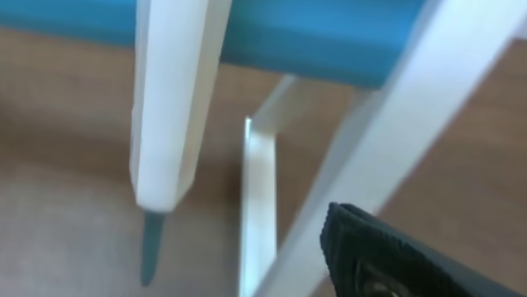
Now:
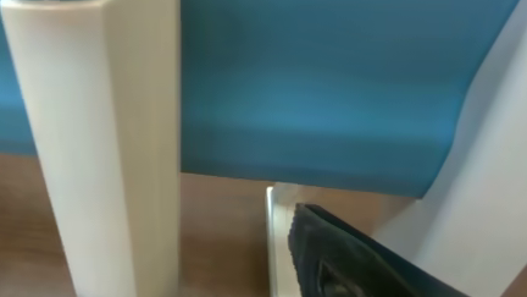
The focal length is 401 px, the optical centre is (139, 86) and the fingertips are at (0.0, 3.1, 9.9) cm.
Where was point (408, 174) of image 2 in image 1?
[370, 68]
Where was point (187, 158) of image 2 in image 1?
[225, 49]
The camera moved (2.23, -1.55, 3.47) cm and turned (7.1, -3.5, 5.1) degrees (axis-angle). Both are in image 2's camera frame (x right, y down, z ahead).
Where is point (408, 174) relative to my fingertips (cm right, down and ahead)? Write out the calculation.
Same point in image 1: (370, 68)
Lens distortion: small
Without the rotation = (370, 68) rotated by (-7.1, 3.5, -5.1) degrees = (403, 96)
Shift in y = 96 − 174 = -78 px
Pixels from centre = 96 − 86 = 10 px
Depth = (focal length × move down − pixels from centre × move ahead) ÷ shift = (401 × (-1.55) − 10 × 3.47) ÷ (-78) = (-621.55 − 34.7) ÷ (-78) = -656.25 ÷ (-78) = 8.4 cm
Right of the camera = (x − centre x) × depth ÷ focal length = (408 − 139) × 8.4 ÷ 401 = 5.6 cm
Down from the camera = (y − centre y) × depth ÷ focal length = (174 − 86) × 8.4 ÷ 401 = 1.8 cm
Offset = (right, down, depth) − fingertips = (5.6, 1.8, 8.4) − (0.0, 3.1, 9.9) = (5.6, -1.3, -1.5) cm
If I closed now, would that point be between the fingertips? no
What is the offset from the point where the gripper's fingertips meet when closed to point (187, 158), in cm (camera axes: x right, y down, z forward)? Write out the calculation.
Same point in image 1: (225, 49)
Lens distortion: small
Without the rotation = (225, 49) rotated by (-7.1, 3.5, -5.1) degrees = (249, 90)
Shift in y = 90 − 158 = -68 px
Pixels from centre = 90 − 86 = 4 px
Depth = (focal length × move down − pixels from centre × move ahead) ÷ shift = (401 × (-1.55) − 4 × 3.47) ÷ (-68) = (-621.55 − 13.88) ÷ (-68) = -635.43 ÷ (-68) = 9.3 cm
Right of the camera = (x − centre x) × depth ÷ focal length = (187 − 139) × 9.3 ÷ 401 = 1.1 cm
Down from the camera = (y − centre y) × depth ÷ focal length = (158 − 86) × 9.3 ÷ 401 = 1.7 cm
Offset = (right, down, depth) − fingertips = (1.1, 1.7, 9.3) − (0.0, 3.1, 9.9) = (1.1, -1.4, -0.6) cm
If I closed now, would that point be between the fingertips? maybe
